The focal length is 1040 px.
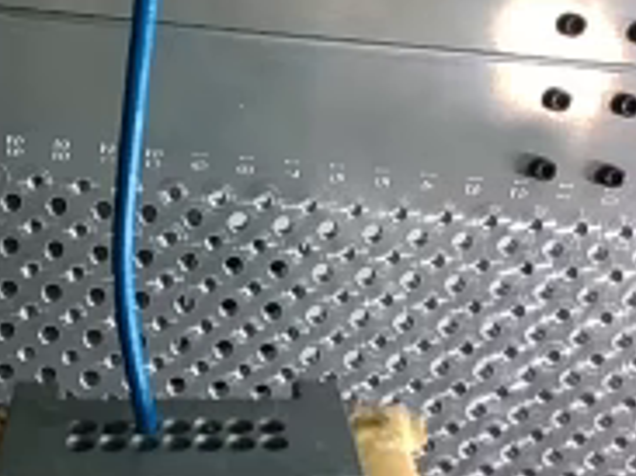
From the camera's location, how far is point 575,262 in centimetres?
48.8

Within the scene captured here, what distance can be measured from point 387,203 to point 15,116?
16.5 centimetres

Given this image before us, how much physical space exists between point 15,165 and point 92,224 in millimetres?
42

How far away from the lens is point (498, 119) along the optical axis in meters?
0.465

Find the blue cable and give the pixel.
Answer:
(130, 158)

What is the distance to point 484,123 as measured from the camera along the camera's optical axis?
46.5cm

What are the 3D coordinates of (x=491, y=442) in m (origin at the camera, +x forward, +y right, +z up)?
(0.506, 0.081, -0.097)

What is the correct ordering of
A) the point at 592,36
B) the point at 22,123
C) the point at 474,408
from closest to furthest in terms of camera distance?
the point at 22,123, the point at 592,36, the point at 474,408

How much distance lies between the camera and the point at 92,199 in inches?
17.61

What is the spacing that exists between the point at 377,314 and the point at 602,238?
0.104m

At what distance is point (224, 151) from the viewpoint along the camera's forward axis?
451 millimetres

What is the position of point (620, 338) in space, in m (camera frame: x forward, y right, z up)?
(0.504, 0.137, -0.047)

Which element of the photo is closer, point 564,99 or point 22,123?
point 22,123

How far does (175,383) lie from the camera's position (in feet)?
1.572

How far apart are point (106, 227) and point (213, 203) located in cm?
4.9

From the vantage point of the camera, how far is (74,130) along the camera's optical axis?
43.9 centimetres

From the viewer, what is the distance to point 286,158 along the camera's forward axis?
0.456 meters

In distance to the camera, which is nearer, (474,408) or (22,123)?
(22,123)
